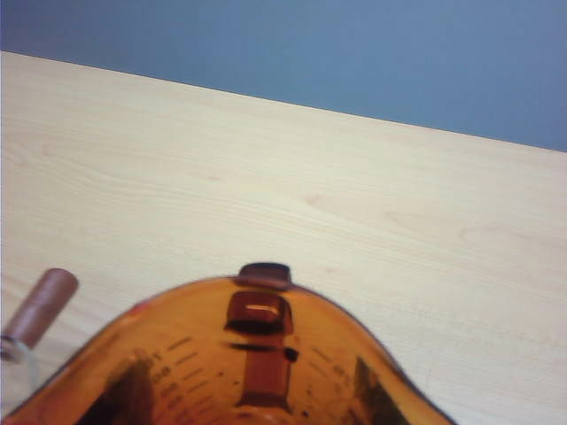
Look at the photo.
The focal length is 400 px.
Can you estimate how far the spot at (x=489, y=285) is from the spot at (x=99, y=119)? I need it in centimetres. Format: JSON -> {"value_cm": 40.5}
Can you estimate how far the spot at (x=17, y=267) is from the spot at (x=423, y=386)? I need it in centimetres. Format: JSON -> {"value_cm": 26.1}
Can you estimate how far the spot at (x=64, y=34) is from the spot at (x=258, y=173)? I need it in centimetres. Format: JSON -> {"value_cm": 36.3}
Find the distance between the spot at (x=461, y=110) and the camera. I need it in centimetres. Format: JSON -> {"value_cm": 46.2}
How far back from the spot at (x=17, y=267) is the spot at (x=64, y=34) along the optical axis? I need it in centimetres. Format: JSON -> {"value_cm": 26.5}
If I'm looking through this camera, how far away is the spot at (x=99, y=119)? I need it in centimetres. Format: JSON -> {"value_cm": 43.6}
